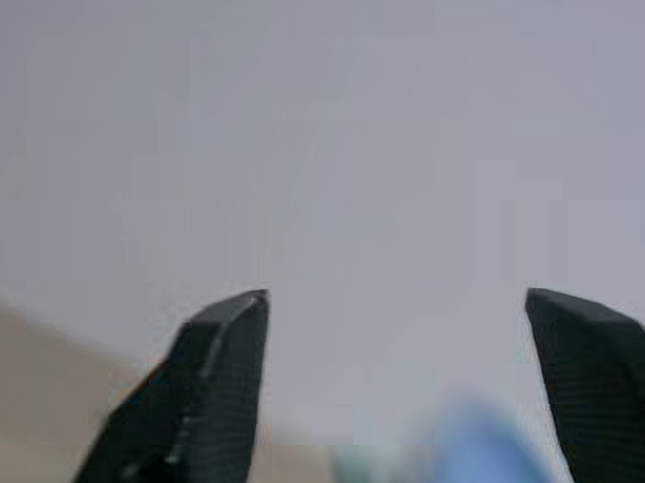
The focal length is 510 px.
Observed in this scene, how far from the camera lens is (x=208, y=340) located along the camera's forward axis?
73mm

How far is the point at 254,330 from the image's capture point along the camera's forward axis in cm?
9.3

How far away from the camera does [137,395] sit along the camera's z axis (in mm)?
68

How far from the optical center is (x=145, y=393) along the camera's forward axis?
0.220 feet

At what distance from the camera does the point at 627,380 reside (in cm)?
6.4

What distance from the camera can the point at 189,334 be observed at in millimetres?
76

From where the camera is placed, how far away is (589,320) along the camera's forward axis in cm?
7.5

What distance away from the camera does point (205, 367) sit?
6.8 centimetres
